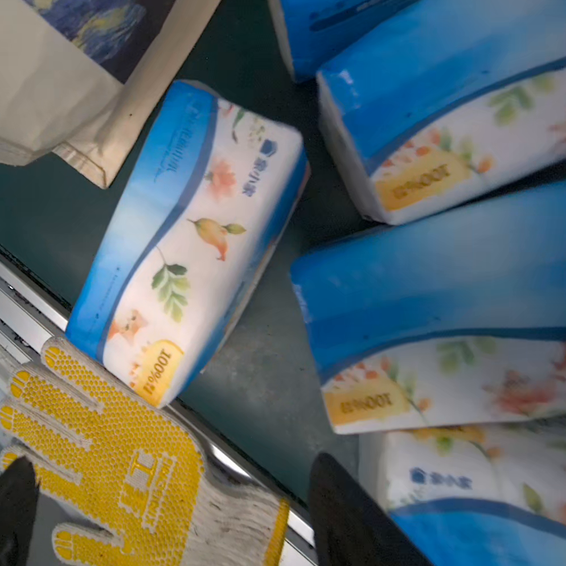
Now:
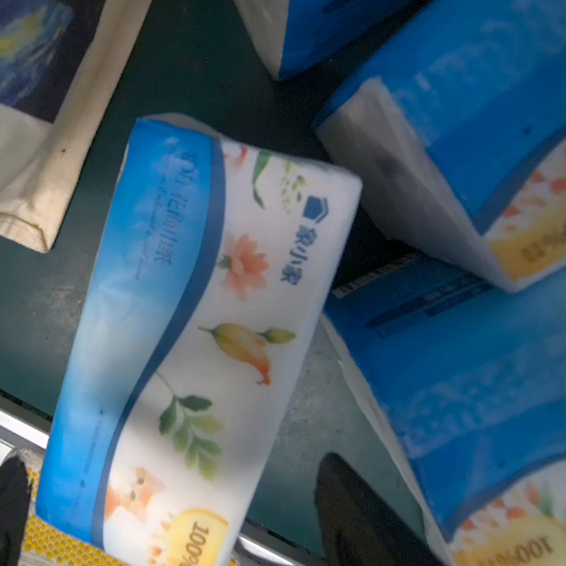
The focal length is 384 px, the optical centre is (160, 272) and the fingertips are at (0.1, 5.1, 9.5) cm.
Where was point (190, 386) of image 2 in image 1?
[176, 258]
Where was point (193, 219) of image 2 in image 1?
[194, 145]
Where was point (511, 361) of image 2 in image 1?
[382, 268]
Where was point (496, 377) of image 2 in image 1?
[372, 278]
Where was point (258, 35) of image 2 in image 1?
[281, 48]
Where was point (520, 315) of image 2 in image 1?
[392, 238]
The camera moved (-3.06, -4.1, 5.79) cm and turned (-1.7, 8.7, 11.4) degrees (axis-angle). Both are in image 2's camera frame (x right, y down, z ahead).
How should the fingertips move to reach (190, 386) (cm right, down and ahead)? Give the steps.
Same point in image 1: (176, 258)
Lens distortion: small
Corrected for the turn = (176, 258) rotated by (1.7, -8.7, -11.4) degrees = (114, 249)
Disparity in y = 249 - 386 = -137 px
Pixels from centre = 249 - 272 = -23 px
Depth = (focal length · move down - pixels from centre · move ahead) / disparity = (384 · (-4.1) - (-23) · 5.79) / (-137) = (-1574.4 - (-133.17)) / (-137) = -1441.23 / (-137) = 10.5 cm
Right of the camera ≈ 0.8 cm
Down from the camera ≈ 2.9 cm
From the fingertips = (right, down, depth) - fingertips = (0.8, 2.9, 10.5) - (0.1, 5.1, 9.5) = (0.7, -2.2, 1.0) cm
Would closing now pinch that exact spot? no
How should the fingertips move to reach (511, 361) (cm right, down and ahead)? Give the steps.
Same point in image 1: (382, 268)
Lens distortion: small
Corrected for the turn = (382, 268) rotated by (1.7, -8.7, -11.4) degrees = (305, 222)
Disparity in x = 305 - 511 = -206 px
Pixels from centre = 305 - 160 = 145 px
Depth = (focal length · move right - pixels from centre · move ahead) / disparity = (384 · (-3.06) - 145 · 5.79) / (-206) = (-1175.04 - 839.55) / (-206) = -2014.59 / (-206) = 9.8 cm
Right of the camera = (x - centre x) · depth / focal length = (511 - 160) · 9.8 / 384 = 9.0 cm
Down from the camera = (y - centre y) · depth / focal length = (361 - 272) · 9.8 / 384 = 2.3 cm
From the fingertips = (right, down, depth) - fingertips = (9.0, 2.3, 9.8) - (0.1, 5.1, 9.5) = (8.9, -2.8, 0.3) cm
Would closing now pinch that exact spot? no
